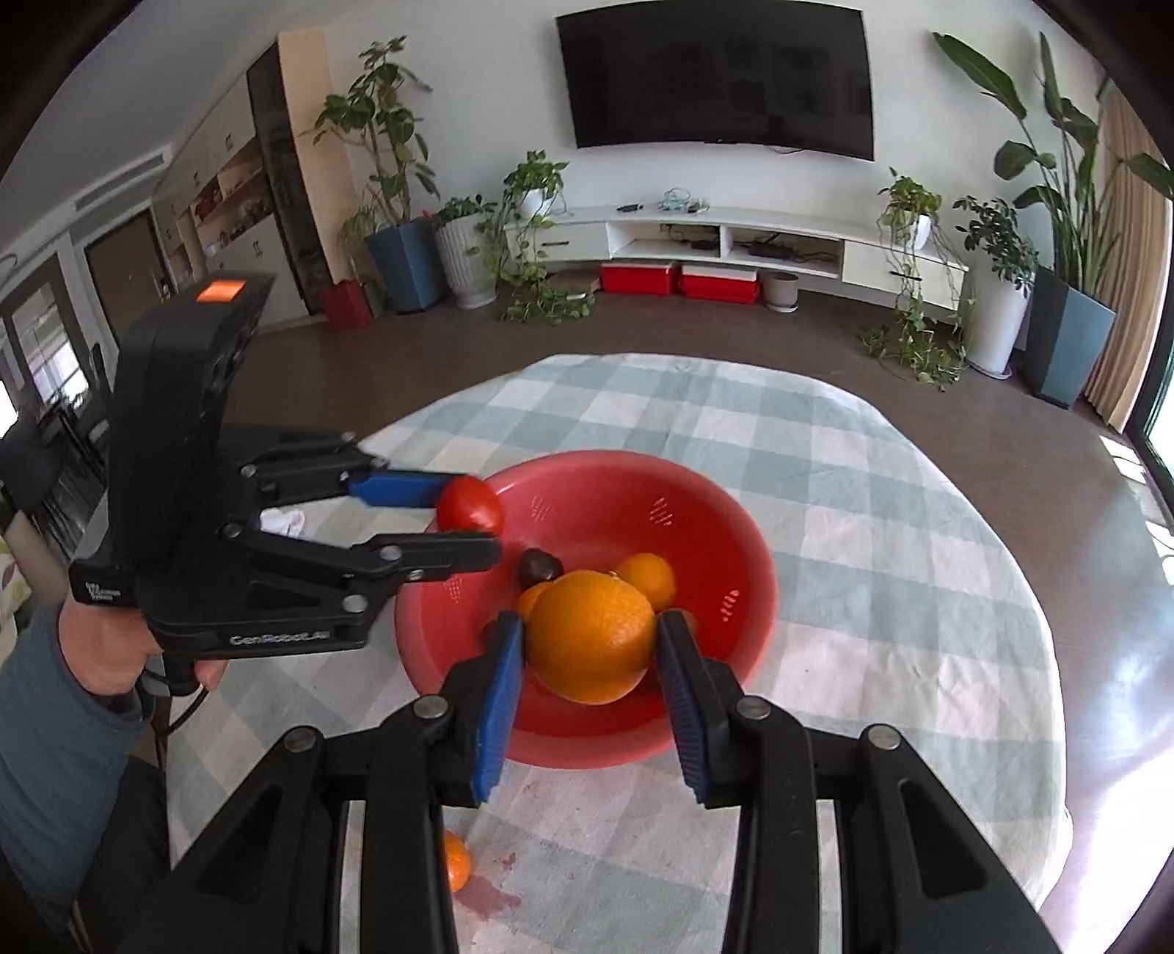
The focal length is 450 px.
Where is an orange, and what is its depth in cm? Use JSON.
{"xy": [593, 627], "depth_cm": 10.9}
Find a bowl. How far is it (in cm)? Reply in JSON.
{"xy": [593, 508], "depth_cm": 29.7}
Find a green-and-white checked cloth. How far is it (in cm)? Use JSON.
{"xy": [910, 621], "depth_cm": 22.6}
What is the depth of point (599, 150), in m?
1.623
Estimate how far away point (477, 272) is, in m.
2.009
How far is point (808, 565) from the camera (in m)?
0.271
